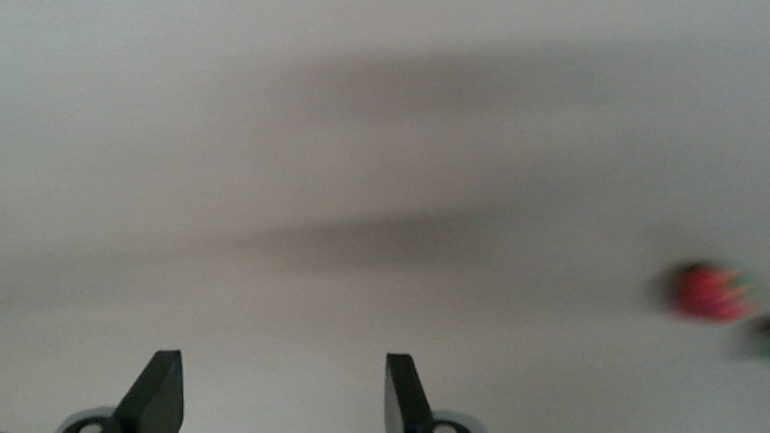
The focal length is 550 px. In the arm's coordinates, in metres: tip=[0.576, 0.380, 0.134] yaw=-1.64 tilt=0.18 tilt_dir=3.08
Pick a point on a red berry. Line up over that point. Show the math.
Red berry: pixel (710, 291)
Spot straight below the gripper: (298, 217)
Offset right in the image ≈ 0.230 m
Offset up in the image ≈ -0.047 m
Image right, in the arm's axes = (cos(yaw), sin(yaw)) = (cos(-1.64), sin(-1.64)) = (-0.069, -0.998)
Image up, in the arm's axes = (-sin(yaw), cos(yaw)) = (0.998, -0.069)
Move = offset right × image right + offset up × image up = 0.230 × (-0.069, -0.998) + (-0.047) × (0.998, -0.069) = (-0.063, -0.226) m
Target = tip + move = (0.576, 0.380) + (-0.063, -0.226) = (0.513, 0.154) m
Distance to move = √((-0.063)² + (-0.226)²) = 0.235 m
Already lined up (within 0.02 m)? 0.235 ≥ 0.02, so no
